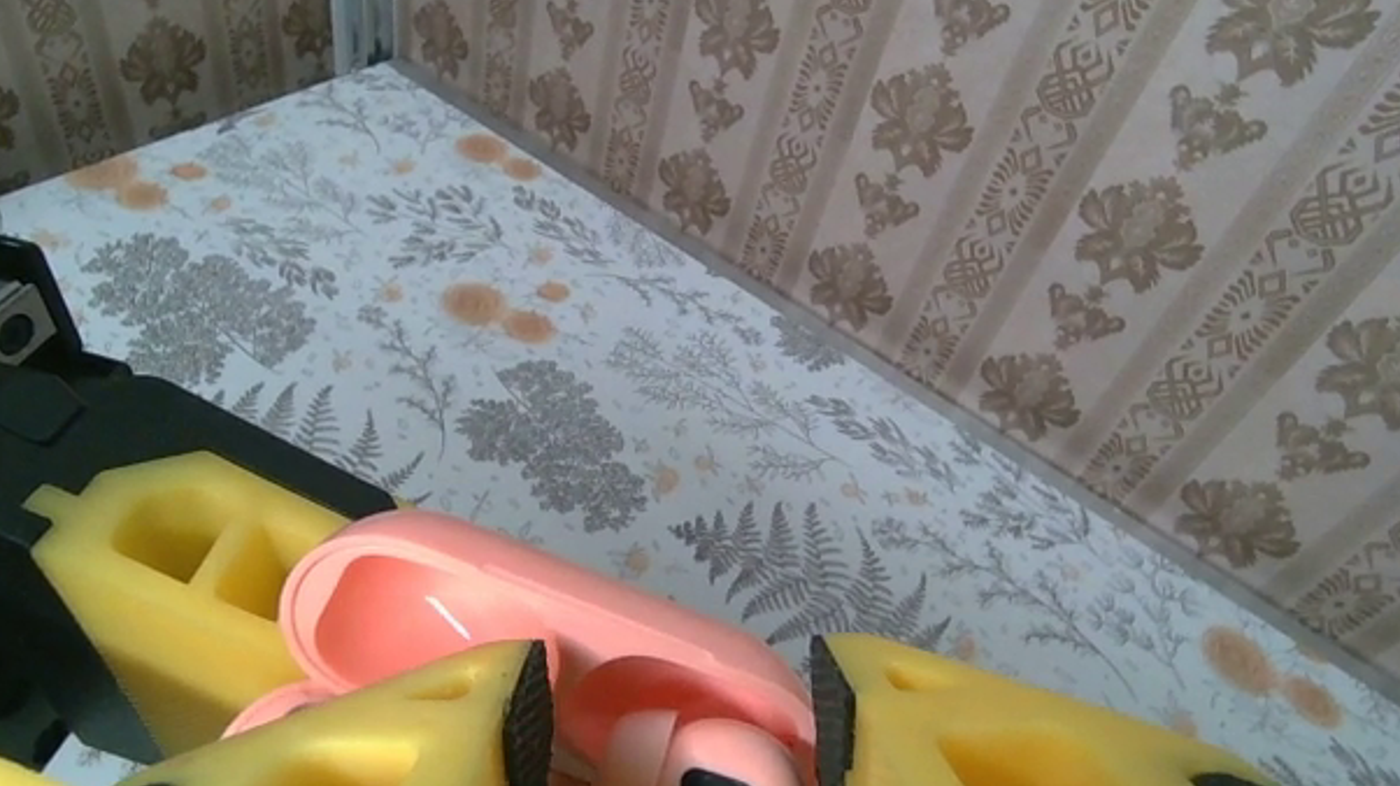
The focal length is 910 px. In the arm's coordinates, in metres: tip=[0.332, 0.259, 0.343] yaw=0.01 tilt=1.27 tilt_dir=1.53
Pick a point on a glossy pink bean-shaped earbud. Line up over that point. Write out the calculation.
Glossy pink bean-shaped earbud: at (682, 784)
Going straight down, the gripper lands at: (676, 680)
Offset right in the picture ≈ 0.002 m
Offset up in the picture ≈ -0.006 m
Picture right, in the arm's axes = (cos(yaw), sin(yaw)) = (cos(0.01), sin(0.01)) = (1.000, 0.010)
Picture up, in the arm's axes = (-sin(yaw), cos(yaw)) = (-0.010, 1.000)
Move = offset right * picture right + offset up * picture up = 0.002 * (1.000, 0.010) + (-0.006) * (-0.010, 1.000) = (0.002, -0.006) m
New position = tip + move = (0.332, 0.259) + (0.002, -0.006) = (0.334, 0.253) m
Length of the move = sqrt(0.002^2 + (-0.006)^2) = 0.006 m
Lined up to begin with (within 0.02 m)? 0.006 < 0.02, so yes
